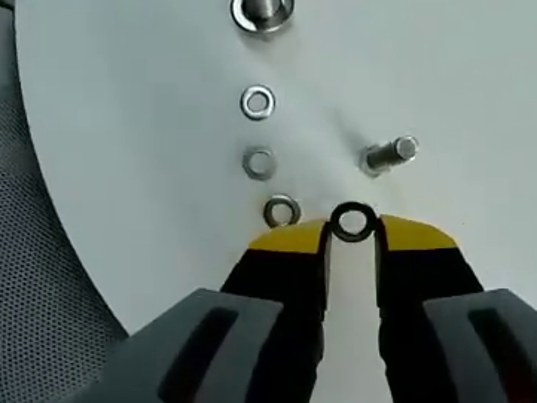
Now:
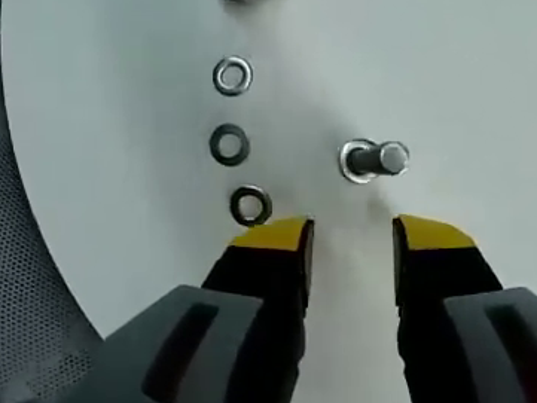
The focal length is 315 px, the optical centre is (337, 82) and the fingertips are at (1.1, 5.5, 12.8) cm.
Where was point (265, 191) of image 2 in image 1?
[293, 199]
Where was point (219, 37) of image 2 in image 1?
[242, 70]
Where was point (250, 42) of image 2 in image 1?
[271, 72]
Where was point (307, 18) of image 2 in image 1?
[318, 47]
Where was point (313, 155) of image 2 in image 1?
[333, 161]
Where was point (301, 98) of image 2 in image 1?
[319, 116]
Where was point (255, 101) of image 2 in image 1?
[279, 122]
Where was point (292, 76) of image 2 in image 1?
[309, 98]
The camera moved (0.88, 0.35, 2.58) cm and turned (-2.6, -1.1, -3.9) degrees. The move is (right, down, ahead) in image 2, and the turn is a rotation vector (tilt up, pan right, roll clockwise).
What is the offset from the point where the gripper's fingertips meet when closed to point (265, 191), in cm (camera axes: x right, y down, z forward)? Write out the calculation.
In image 1: (293, 199)
Lens distortion: small
With the camera's turn undone = (293, 199) rotated by (2.6, 1.1, 3.9) degrees = (293, 180)
Parallax in x = 293 - 265 = 28 px
Pixels from centre = 293 - 337 = -44 px
Depth = (focal length * move right - pixels from centre * move ahead) / parallax = (315 * 0.88 - (-44) * 2.58) / 28 = (277.2 - (-113.52)) / 28 = 390.72 / 28 = 14.0 cm
Right of the camera ~ -3.5 cm
Down from the camera ~ 5.2 cm
Offset = (right, down, depth) - fingertips = (-3.5, 5.2, 14.0) - (1.1, 5.5, 12.8) = (-4.6, -0.3, 1.2) cm
Between the fingers? maybe
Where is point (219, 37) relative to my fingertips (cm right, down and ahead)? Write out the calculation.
In image 1: (242, 70)
Lens distortion: too large to triangulate
Depth by eye ~ 14.8 cm
Right of the camera ~ -5.9 cm
Down from the camera ~ -2.2 cm
Offset = (right, down, depth) - fingertips = (-5.9, -2.2, 14.8) - (1.1, 5.5, 12.8) = (-7.0, -7.7, 2.0) cm
Between the fingers? no
